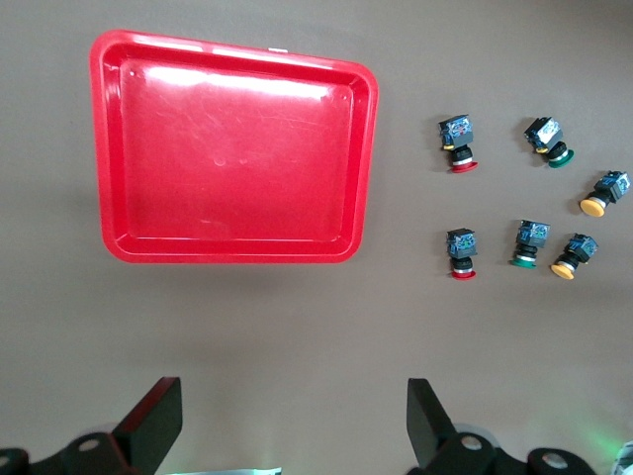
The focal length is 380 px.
If I'm looking through this camera, how far away is the spot at pixel (606, 142) in cm? Answer in JSON. Answer: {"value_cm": 63.9}
i need the depth for the spot at pixel (315, 127)
Measure in cm. Answer in JSON. Answer: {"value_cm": 51.0}
Please report the distance between the lens and the spot at pixel (466, 68). Measure in cm. Answer in JSON. Answer: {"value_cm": 54.0}
What is the depth value of the spot at pixel (444, 174) in cm? Answer in JSON. Answer: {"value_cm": 58.0}
Compute the depth of the spot at pixel (417, 203) in camera coordinates. Measure in cm. Answer in JSON. Answer: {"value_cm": 58.3}
I want to know how far the spot at pixel (315, 127) is from the spot at pixel (466, 68). Measure in cm. Answer in JSON. Answer: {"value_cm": 23.6}
I'd like the distance from the camera to the spot at pixel (52, 110). Measure in cm. Answer in JSON. Answer: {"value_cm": 43.1}
Report the depth value at the spot at pixel (95, 91). Measure in cm. Answer in JSON. Answer: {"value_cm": 41.4}
